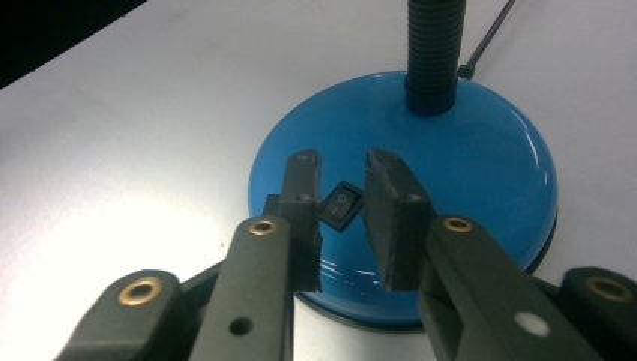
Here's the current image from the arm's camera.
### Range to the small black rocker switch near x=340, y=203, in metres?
0.136 metres.

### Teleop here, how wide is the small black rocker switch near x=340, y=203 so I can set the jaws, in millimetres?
14 millimetres.

